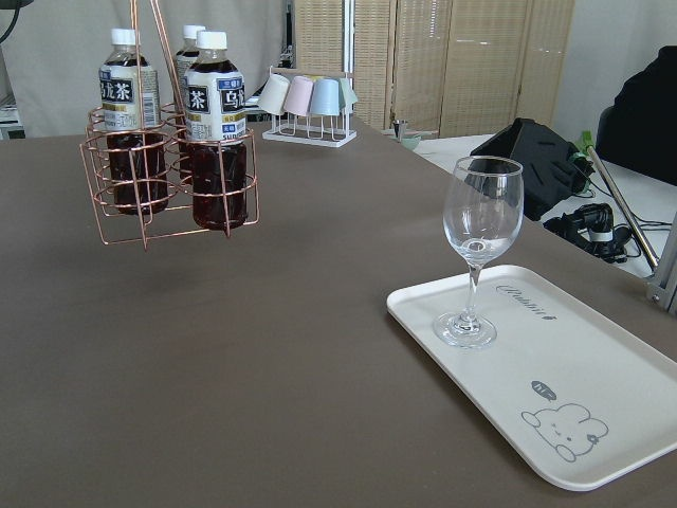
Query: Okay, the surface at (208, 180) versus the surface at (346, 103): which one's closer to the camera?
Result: surface at (208, 180)
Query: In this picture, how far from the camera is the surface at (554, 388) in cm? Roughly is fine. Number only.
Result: 48
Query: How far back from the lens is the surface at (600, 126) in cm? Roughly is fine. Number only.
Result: 170
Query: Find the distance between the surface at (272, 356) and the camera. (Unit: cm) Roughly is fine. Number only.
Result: 53
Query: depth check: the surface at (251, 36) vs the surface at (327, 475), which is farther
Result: surface at (251, 36)
